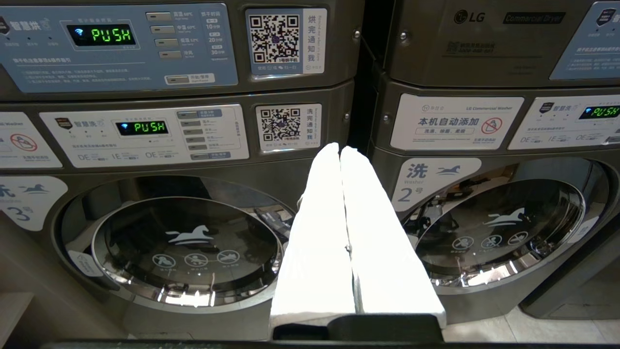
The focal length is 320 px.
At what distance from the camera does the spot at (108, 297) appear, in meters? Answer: 0.871 meters
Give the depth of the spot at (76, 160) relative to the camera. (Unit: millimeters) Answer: 507 millimeters
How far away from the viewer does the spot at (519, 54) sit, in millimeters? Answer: 439 millimeters
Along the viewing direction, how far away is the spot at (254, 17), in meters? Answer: 0.385 meters
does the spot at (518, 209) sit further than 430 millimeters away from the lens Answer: yes
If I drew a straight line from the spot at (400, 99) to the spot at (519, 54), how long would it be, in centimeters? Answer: 16.8 centimeters
